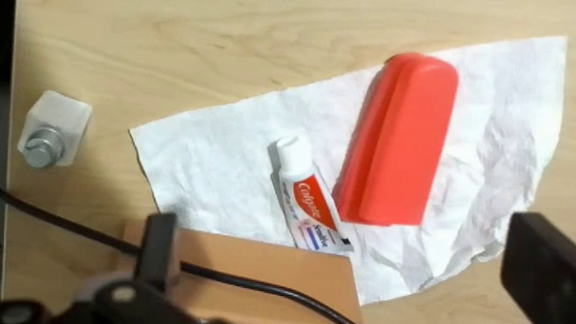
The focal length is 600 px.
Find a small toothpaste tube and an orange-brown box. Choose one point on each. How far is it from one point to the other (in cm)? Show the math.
Small toothpaste tube: at (311, 200), depth ≈ 41.4 cm
Orange-brown box: at (294, 265), depth ≈ 42.3 cm
Offset across the image ≈ 4.7 cm
Depth offset = 42.3 - 41.4 = 0.9 cm
Total distance = sqrt(offset across the image^2 + depth offset^2) = sqrt(4.7^2 + 0.9^2) = 4.8 cm
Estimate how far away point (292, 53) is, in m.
0.38
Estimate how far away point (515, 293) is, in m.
0.16
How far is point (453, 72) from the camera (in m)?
0.38
